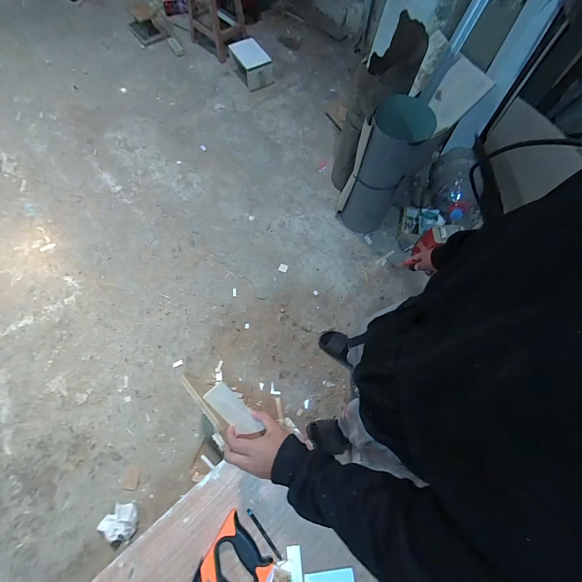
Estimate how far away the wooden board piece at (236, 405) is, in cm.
53.9
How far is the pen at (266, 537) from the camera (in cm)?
56.2
